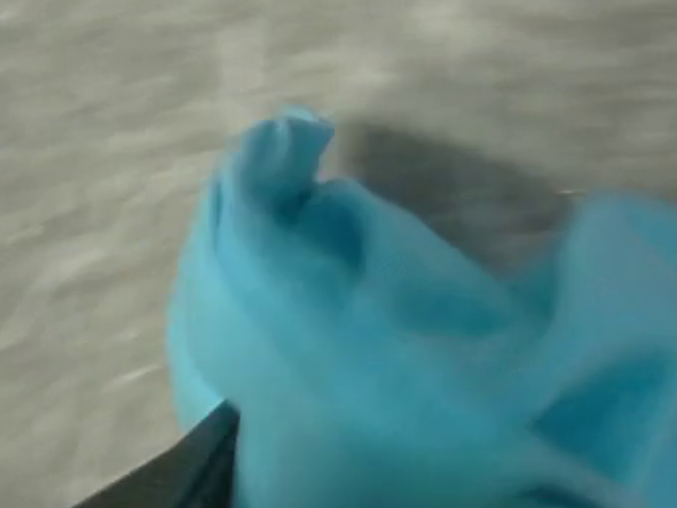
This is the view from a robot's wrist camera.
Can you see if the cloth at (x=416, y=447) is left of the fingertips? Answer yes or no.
no
